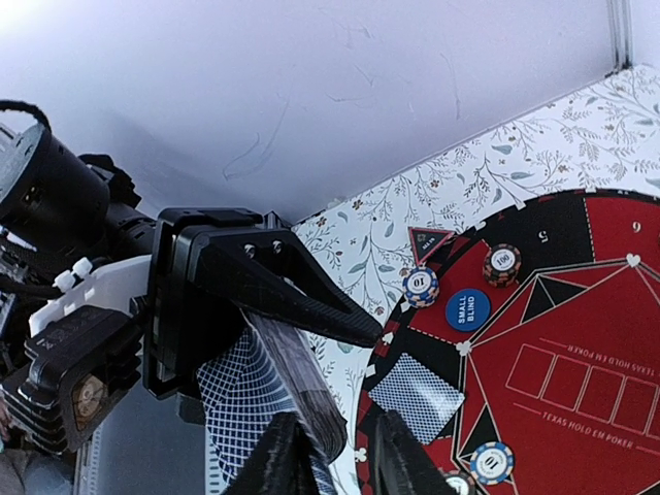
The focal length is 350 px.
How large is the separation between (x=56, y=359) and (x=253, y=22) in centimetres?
46.0

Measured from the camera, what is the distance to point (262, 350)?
11.9 centimetres

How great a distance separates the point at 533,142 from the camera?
1.393 feet

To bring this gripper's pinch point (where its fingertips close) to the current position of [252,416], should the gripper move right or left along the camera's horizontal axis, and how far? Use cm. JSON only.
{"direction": "left", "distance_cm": 3.0}

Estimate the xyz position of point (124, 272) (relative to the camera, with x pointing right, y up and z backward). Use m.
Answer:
(-0.088, -0.011, -0.131)

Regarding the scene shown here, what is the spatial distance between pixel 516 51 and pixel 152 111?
57.6cm

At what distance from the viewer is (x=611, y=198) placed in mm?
318

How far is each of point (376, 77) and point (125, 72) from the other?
0.375 metres

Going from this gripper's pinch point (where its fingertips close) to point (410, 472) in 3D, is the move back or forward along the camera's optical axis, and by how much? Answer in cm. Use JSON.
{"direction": "back", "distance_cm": 3.7}

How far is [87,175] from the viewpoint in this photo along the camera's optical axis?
0.507 feet

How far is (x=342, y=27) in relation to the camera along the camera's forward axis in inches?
16.30

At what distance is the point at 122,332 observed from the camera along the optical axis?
0.103 meters

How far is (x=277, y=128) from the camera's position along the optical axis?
0.519 metres

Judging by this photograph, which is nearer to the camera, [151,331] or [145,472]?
[151,331]

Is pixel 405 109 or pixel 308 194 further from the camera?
pixel 308 194

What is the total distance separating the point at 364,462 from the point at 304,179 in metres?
0.552

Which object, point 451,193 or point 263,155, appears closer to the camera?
point 451,193

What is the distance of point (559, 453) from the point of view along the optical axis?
0.729 ft

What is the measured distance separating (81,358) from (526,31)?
0.621m

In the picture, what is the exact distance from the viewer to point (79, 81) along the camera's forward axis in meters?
0.404

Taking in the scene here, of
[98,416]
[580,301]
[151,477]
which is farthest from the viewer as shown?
[151,477]

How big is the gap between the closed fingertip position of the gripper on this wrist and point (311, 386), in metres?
0.015

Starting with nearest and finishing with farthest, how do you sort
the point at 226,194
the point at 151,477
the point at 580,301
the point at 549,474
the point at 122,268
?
the point at 122,268 < the point at 549,474 < the point at 580,301 < the point at 151,477 < the point at 226,194

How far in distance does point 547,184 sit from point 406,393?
30.3cm

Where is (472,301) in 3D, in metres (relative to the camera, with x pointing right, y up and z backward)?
(0.149, -0.059, -0.348)

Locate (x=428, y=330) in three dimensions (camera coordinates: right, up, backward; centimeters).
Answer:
(10.3, -9.1, -36.0)

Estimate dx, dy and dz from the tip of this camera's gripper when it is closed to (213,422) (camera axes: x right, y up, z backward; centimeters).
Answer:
(-4.9, -1.9, -3.2)
